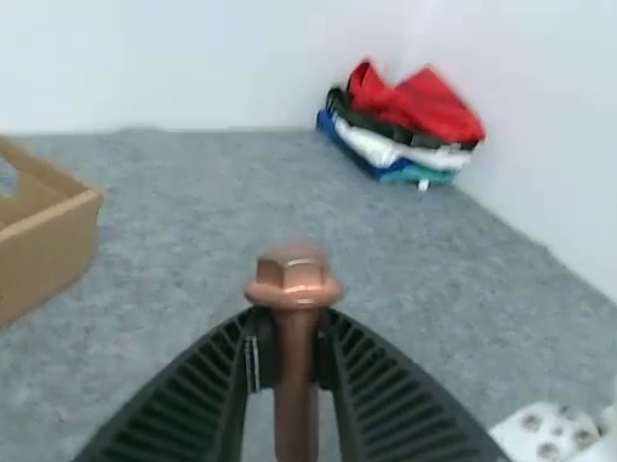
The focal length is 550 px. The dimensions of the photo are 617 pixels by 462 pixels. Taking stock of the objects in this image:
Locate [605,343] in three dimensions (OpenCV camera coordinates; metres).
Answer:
(0.303, 0.115, 0.554)

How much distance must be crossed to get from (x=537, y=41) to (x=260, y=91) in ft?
1.122

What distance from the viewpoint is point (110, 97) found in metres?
0.536

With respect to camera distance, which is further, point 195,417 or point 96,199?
point 96,199

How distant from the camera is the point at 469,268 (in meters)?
0.584

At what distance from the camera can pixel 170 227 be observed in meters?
0.461

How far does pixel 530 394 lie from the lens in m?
0.445

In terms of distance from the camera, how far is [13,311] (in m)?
0.327

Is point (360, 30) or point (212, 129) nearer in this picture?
point (212, 129)

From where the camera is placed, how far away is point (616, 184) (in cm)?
62.6

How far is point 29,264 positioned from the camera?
319 millimetres

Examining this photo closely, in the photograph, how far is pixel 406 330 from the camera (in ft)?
1.502

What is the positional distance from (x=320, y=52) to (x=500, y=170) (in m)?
0.283

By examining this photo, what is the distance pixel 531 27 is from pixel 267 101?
0.334 m

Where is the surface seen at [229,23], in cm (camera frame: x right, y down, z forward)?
(-8.2, -21.6, 57.2)

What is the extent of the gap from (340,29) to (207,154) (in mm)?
239

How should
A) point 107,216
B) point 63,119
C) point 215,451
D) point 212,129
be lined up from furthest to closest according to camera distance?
point 212,129 > point 63,119 > point 107,216 > point 215,451
